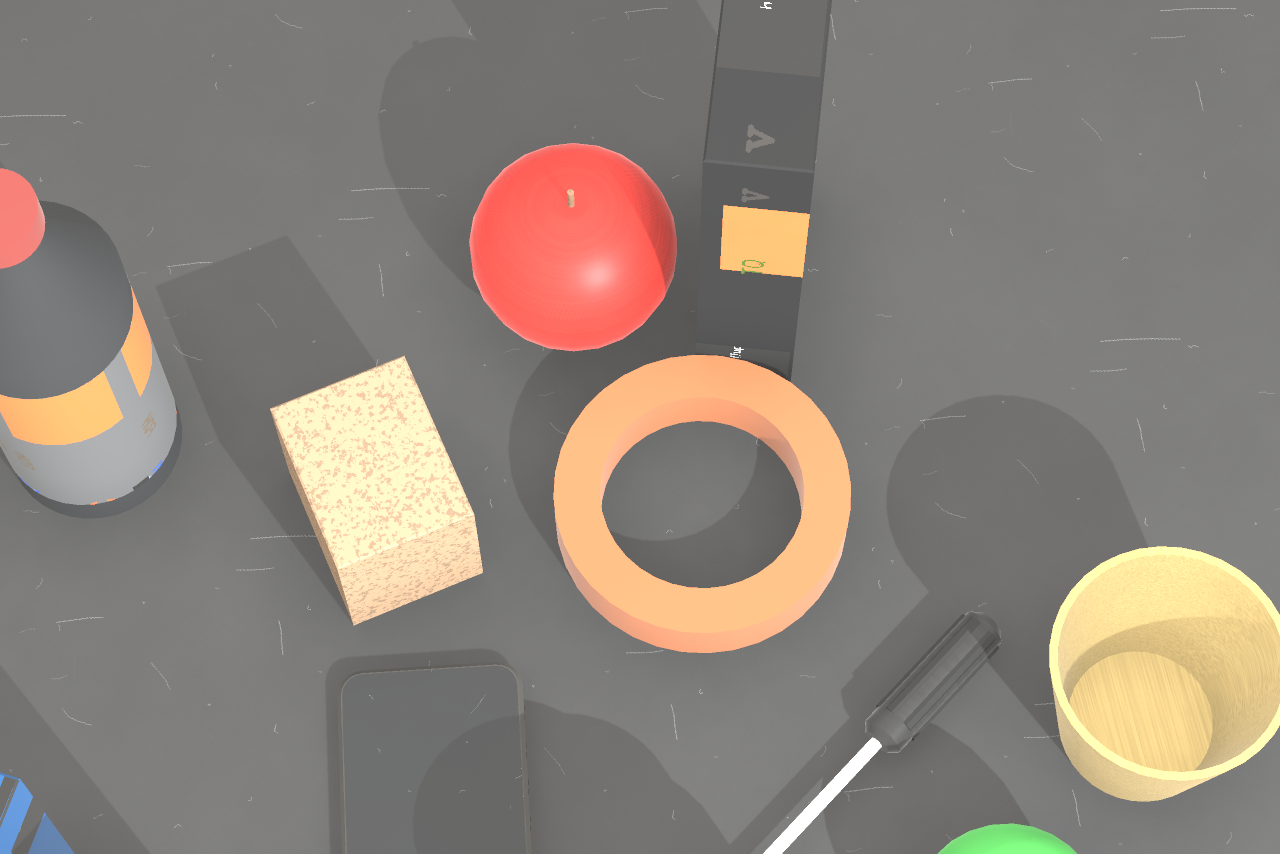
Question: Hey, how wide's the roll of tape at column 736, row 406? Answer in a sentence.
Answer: I'd estimate 11.0 cm.

